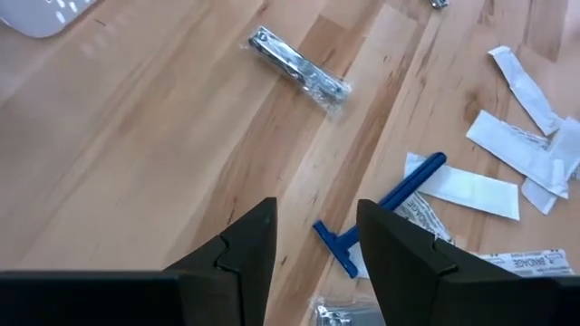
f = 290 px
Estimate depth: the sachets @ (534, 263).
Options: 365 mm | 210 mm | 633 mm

210 mm

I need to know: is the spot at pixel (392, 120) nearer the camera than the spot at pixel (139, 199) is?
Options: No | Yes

No

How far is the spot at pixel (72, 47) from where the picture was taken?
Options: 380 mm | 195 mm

195 mm

